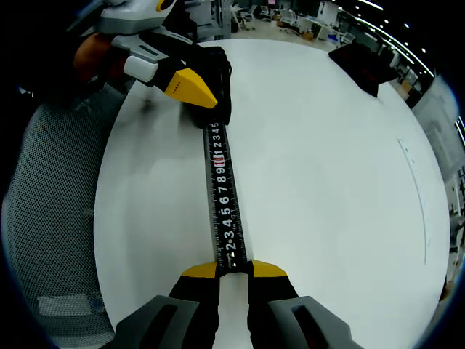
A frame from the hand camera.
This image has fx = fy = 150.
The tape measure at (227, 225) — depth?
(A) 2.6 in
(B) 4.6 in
B
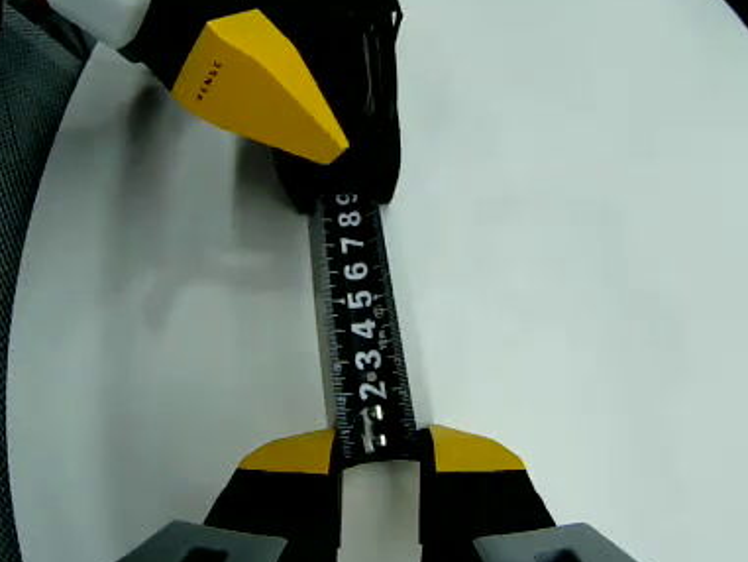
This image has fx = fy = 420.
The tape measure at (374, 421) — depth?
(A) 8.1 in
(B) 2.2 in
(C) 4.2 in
C
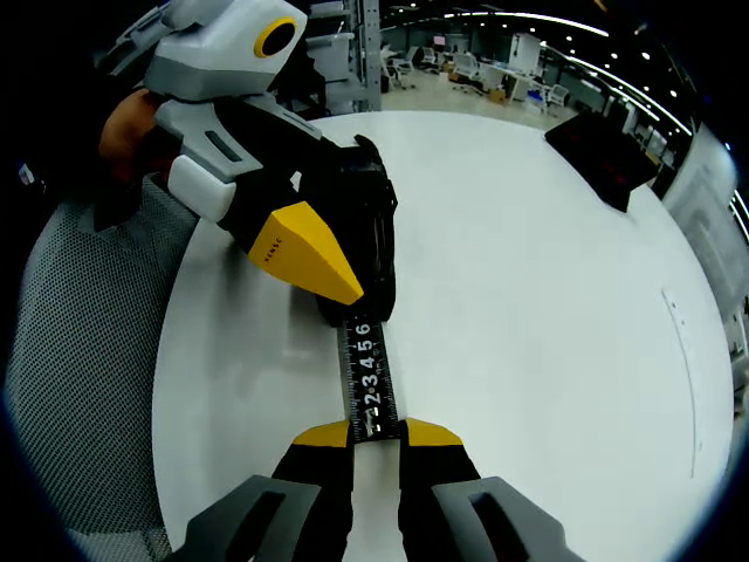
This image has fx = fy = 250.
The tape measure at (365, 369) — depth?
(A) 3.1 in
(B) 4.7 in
B
